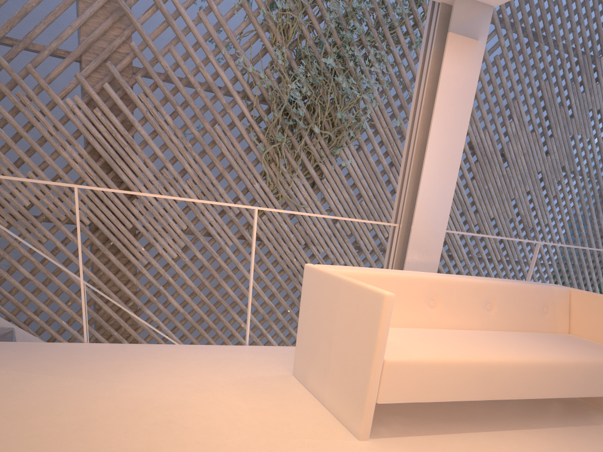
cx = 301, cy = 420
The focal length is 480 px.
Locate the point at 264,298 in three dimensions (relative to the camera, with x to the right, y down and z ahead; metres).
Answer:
(-0.25, -0.83, 3.31)

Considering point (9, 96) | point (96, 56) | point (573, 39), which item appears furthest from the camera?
point (573, 39)

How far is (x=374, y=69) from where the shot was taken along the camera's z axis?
110 inches

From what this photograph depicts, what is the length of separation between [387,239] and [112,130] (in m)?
1.96

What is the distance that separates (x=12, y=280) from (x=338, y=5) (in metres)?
2.46

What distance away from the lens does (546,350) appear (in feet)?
4.38

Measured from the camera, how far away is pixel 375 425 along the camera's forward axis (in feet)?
4.12

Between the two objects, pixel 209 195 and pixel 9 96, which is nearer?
pixel 9 96

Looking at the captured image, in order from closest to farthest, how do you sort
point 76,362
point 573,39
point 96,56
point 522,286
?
point 76,362, point 522,286, point 96,56, point 573,39

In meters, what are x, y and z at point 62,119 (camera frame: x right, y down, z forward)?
(-1.23, -1.55, 2.49)

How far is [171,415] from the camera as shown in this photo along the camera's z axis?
3.86 feet

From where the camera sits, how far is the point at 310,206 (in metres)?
3.21

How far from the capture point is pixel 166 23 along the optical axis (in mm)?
2523

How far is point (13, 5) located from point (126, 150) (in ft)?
6.14

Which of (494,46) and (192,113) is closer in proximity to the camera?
(494,46)

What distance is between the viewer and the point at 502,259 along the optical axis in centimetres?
414

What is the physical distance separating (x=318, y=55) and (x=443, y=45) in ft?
5.02

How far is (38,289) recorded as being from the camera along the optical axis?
2.74 metres

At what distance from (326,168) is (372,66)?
678 millimetres

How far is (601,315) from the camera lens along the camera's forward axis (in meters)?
1.59

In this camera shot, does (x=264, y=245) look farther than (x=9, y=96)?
Yes

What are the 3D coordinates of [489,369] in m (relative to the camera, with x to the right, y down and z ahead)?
(0.47, -0.13, 1.21)

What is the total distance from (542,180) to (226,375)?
388 cm
